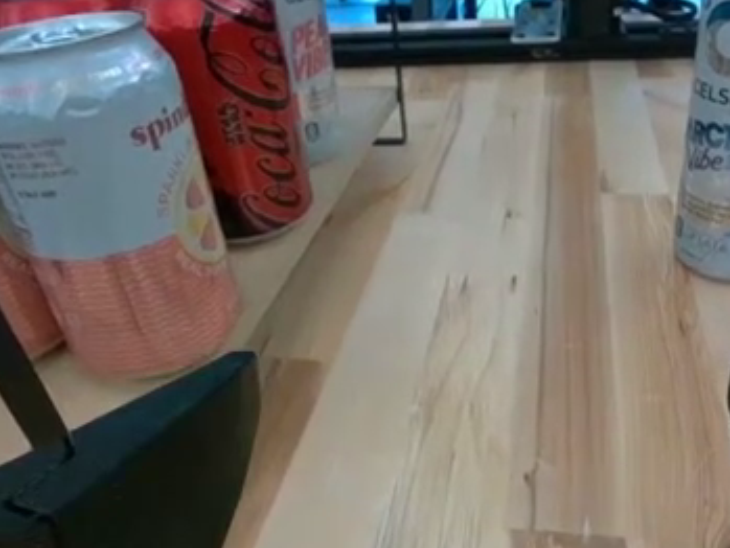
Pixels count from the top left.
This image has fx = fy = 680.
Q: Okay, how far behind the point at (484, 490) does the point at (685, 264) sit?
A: 10.2 centimetres
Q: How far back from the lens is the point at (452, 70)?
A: 71.1 centimetres
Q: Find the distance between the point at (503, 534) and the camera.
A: 25.0 centimetres
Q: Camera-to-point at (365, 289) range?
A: 39.5 centimetres
